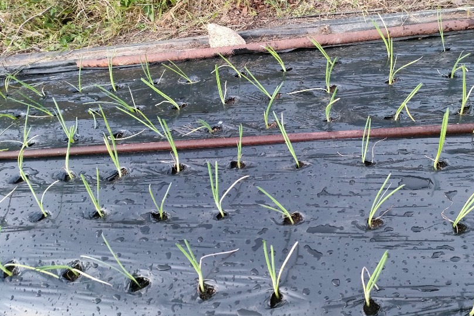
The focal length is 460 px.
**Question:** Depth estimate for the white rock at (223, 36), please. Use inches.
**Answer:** 63.9

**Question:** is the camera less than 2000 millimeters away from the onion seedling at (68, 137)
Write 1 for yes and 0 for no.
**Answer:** 1

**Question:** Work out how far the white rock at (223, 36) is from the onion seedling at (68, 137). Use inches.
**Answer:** 28.4

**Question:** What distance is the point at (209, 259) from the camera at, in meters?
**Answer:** 0.863

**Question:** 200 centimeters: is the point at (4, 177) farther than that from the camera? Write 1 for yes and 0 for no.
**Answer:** 0

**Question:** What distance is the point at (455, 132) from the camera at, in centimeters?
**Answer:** 102.7

